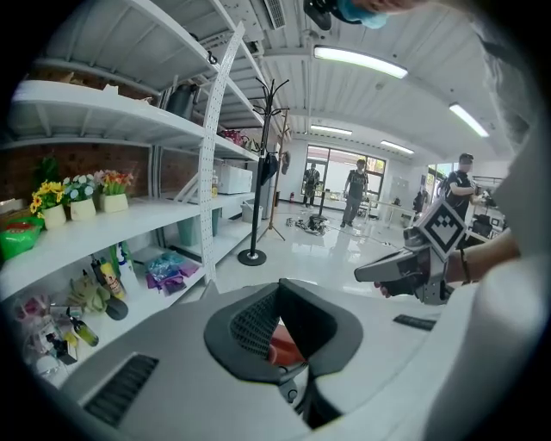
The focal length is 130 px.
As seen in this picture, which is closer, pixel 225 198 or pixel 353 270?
pixel 225 198

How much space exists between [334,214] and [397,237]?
2.027 m

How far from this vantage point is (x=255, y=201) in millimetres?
1141

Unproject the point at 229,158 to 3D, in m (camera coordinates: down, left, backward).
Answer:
(-0.811, 0.645, -1.587)

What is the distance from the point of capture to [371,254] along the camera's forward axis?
1.643 m

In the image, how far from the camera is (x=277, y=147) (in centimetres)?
226.5

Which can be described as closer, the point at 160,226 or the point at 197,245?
the point at 160,226

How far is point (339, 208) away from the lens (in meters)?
5.089

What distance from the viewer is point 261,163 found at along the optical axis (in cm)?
104.2

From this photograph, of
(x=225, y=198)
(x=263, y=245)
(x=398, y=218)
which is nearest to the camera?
(x=225, y=198)

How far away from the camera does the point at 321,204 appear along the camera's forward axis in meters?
3.403

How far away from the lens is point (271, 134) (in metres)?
3.634

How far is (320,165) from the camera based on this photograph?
4.826 metres

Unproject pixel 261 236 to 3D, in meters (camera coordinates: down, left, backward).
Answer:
(0.229, 0.217, -1.704)

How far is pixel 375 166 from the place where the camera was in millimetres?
4547

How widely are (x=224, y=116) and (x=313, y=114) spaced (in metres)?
2.780

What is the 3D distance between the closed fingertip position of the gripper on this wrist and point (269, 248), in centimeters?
147.4

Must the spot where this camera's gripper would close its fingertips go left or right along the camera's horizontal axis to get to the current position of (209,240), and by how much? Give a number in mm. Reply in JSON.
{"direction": "left", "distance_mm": 464}

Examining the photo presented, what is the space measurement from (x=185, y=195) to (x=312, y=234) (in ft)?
6.234

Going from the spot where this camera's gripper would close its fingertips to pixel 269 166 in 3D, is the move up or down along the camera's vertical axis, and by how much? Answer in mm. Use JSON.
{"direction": "up", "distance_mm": 499}

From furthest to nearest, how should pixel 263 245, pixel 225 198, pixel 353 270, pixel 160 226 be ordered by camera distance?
pixel 263 245, pixel 353 270, pixel 225 198, pixel 160 226

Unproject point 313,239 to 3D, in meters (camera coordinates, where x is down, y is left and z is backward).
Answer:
(0.320, -0.561, -1.951)

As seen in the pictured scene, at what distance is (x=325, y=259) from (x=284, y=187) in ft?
13.316

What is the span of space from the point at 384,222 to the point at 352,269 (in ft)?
14.260

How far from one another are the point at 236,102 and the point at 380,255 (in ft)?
8.478

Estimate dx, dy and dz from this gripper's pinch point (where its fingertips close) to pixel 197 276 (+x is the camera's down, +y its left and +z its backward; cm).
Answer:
(31.3, 51.5, -59.7)

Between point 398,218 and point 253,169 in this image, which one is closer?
point 253,169
